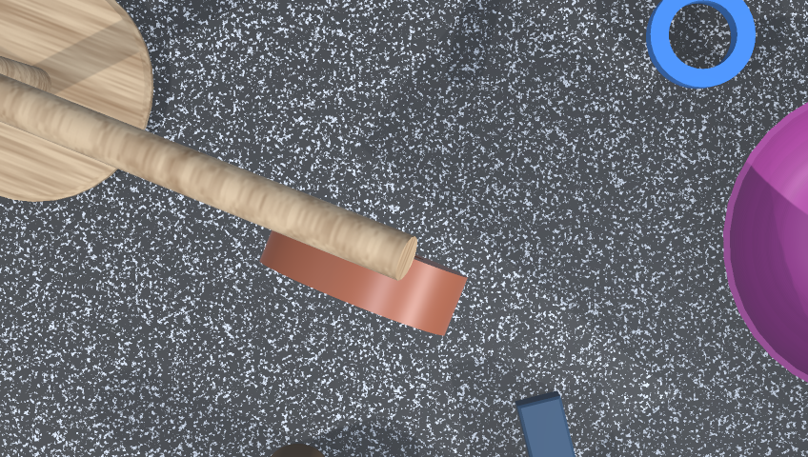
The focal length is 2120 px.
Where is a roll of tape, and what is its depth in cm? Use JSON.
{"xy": [371, 288], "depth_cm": 62.0}
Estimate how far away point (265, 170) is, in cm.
100.7
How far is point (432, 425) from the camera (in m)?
1.010
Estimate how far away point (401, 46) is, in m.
1.006
